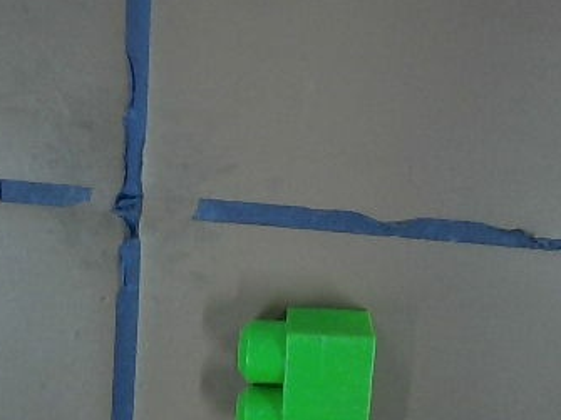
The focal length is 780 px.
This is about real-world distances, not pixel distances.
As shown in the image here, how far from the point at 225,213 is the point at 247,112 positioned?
0.146 ft

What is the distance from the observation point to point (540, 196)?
0.33 metres

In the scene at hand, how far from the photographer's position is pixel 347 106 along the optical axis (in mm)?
326

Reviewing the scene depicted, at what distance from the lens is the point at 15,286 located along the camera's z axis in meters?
0.34

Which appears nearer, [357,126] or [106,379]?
[357,126]

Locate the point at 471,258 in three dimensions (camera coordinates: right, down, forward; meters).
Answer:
(0.084, 0.021, 0.341)

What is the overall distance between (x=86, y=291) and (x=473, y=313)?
173mm

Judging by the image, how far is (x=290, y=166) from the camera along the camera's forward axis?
0.33m

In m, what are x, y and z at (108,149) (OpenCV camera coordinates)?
(-0.073, -0.025, 0.330)

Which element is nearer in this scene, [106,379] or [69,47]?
[69,47]

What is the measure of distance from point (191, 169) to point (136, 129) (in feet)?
0.09

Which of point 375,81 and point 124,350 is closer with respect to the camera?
point 375,81

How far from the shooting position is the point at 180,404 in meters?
0.36

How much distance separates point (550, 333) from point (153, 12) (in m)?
0.22

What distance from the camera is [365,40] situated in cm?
31.9

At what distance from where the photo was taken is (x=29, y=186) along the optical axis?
334mm

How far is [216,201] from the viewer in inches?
13.23

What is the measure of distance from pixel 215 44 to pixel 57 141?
3.07 inches

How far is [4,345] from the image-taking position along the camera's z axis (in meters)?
0.35

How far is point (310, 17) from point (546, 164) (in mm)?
118

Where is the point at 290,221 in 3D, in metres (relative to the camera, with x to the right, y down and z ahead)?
(0.004, 0.005, 0.338)
